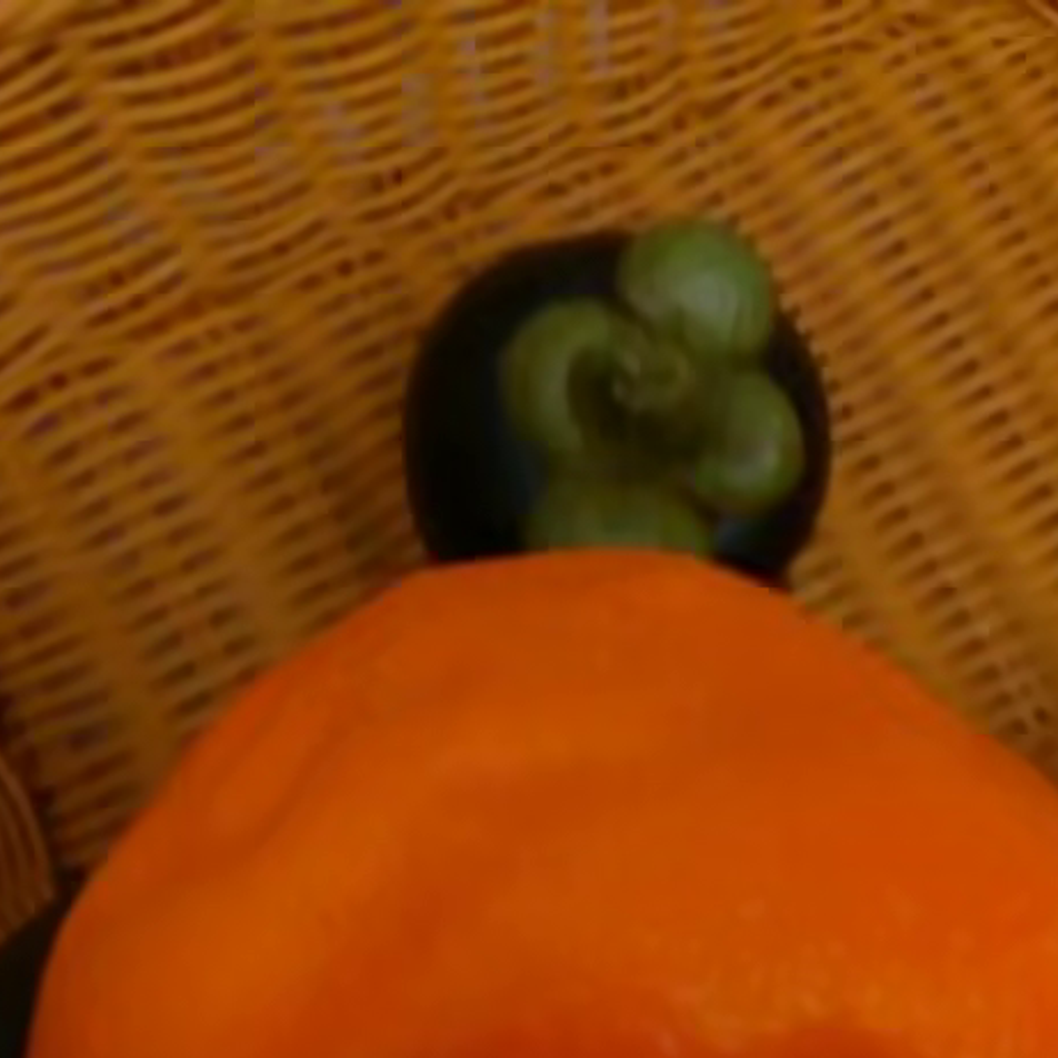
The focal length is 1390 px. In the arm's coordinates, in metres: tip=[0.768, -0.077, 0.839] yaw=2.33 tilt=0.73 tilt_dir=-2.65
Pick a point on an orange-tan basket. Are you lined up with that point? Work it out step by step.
Orange-tan basket: pixel (1049, 430)
Where the gripper would land if it went straight down: (446, 932)
Offset right in the picture ≈ 0.105 m
Offset up in the picture ≈ 0.085 m
Picture right, in the arm's axes = (cos(yaw), sin(yaw)) = (cos(2.33), sin(2.33)) = (-0.688, 0.725)
Picture up, in the arm's axes = (-sin(yaw), cos(yaw)) = (-0.725, -0.688)
Move = offset right × picture right + offset up × picture up = 0.105 × (-0.688, 0.725) + 0.085 × (-0.725, -0.688) = (-0.134, 0.018) m
Target = tip + move = (0.768, -0.077) + (-0.134, 0.018) = (0.634, -0.059) m
Length of the move = √((-0.134)² + 0.018²) = 0.135 m
Lined up (within 0.02 m)? 0.135 ≥ 0.02, so no
